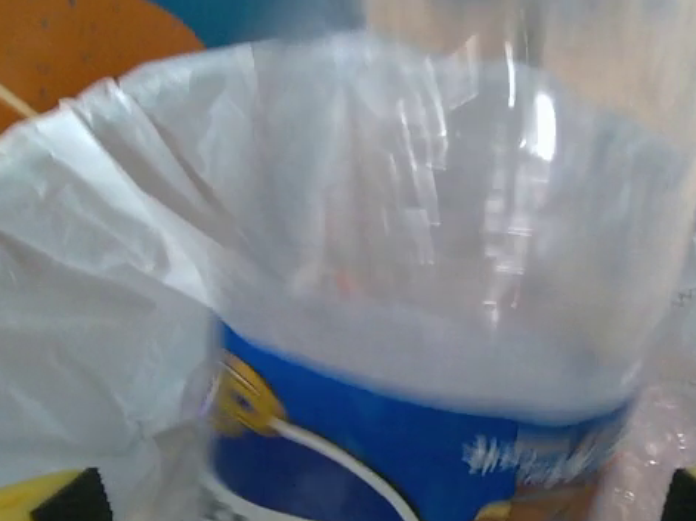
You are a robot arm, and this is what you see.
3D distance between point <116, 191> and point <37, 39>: 4.9 cm.
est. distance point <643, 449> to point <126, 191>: 19.3 cm.
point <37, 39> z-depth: 18.0 cm.
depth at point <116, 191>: 19.4 cm.
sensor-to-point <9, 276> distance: 18.3 cm.
